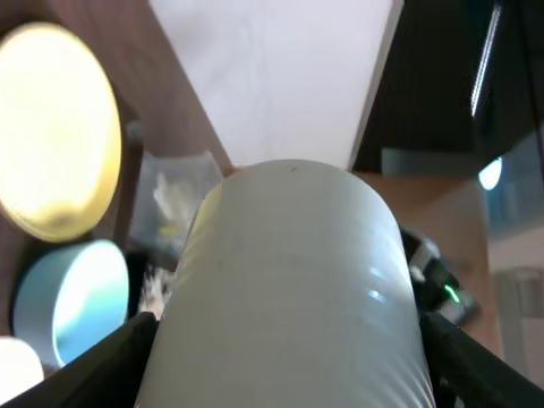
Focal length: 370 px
Of pixel <541, 252> and pixel <88, 332>, which sits deeper in the scene?
pixel <541, 252>
how far between pixel <397, 184> and pixel <35, 218>
roughly 39.3 in
Depth to pixel <397, 184>, please.
roughly 44.3 in
How far off is pixel <35, 218> from whoever took this picture?
roughly 12.8 in
